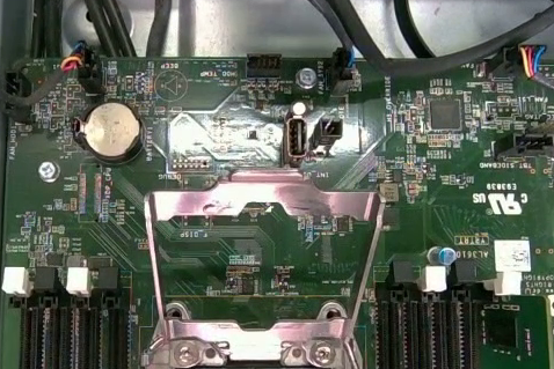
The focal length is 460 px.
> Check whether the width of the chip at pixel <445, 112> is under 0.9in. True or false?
true
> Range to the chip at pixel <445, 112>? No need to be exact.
The chip at pixel <445, 112> sits about 0.17m away.
